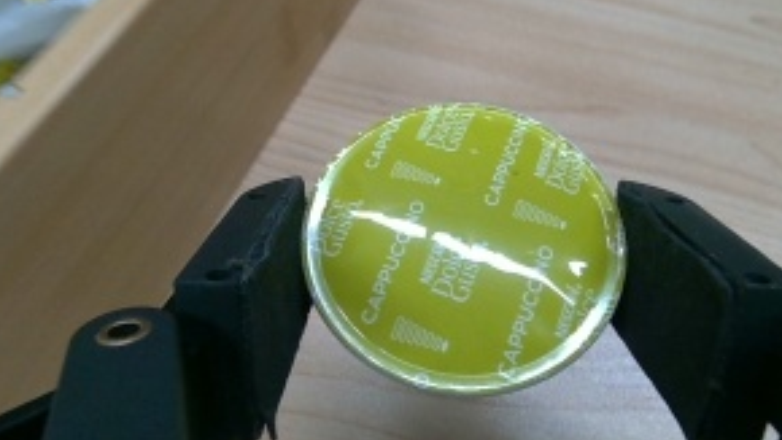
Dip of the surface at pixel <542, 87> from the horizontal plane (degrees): 0
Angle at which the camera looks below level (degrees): 60
